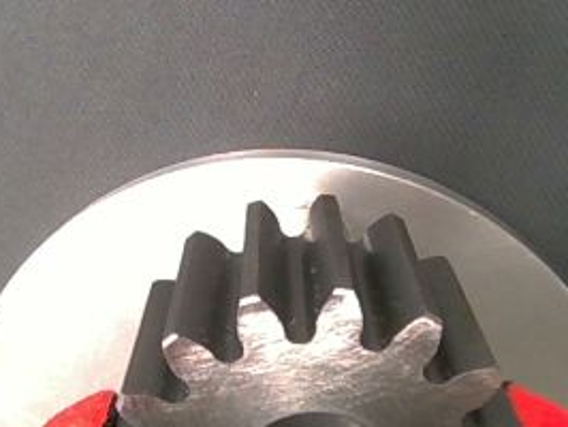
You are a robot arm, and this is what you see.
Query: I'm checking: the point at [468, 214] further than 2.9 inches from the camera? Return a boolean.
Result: true
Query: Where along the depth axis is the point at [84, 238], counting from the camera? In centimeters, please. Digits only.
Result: 15.3
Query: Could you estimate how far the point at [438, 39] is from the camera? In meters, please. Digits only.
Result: 0.143
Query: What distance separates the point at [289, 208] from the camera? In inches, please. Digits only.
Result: 5.8
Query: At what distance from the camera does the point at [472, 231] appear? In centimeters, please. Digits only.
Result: 14.7
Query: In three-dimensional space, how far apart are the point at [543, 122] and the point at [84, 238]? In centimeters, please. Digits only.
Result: 8.5
